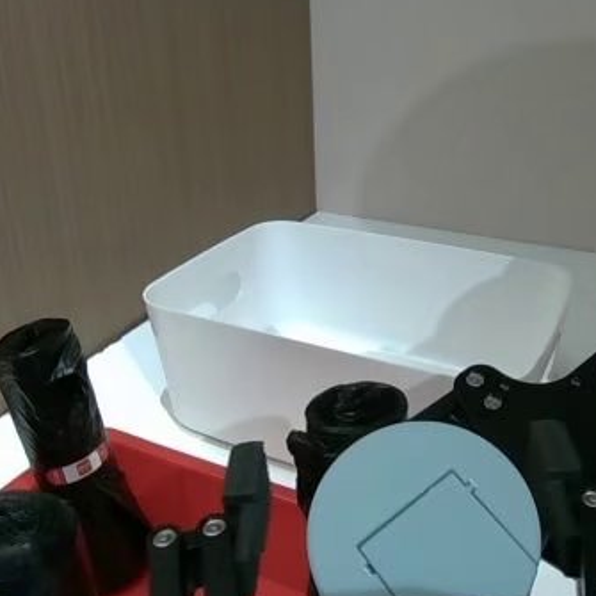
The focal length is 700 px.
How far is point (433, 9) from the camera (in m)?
0.865
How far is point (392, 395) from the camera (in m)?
0.323
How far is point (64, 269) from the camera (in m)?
0.619
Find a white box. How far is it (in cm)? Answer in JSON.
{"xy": [292, 308], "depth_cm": 68.8}
